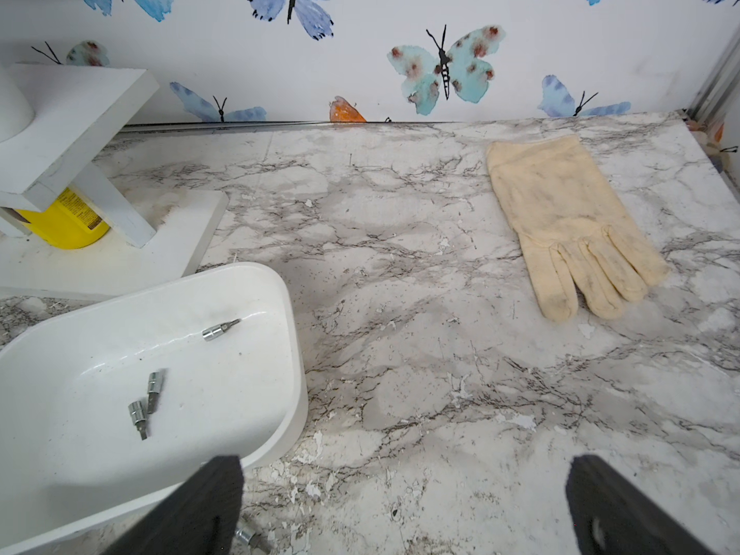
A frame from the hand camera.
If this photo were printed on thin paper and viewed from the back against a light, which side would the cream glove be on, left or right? Left.
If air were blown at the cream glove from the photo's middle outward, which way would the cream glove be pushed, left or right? Right.
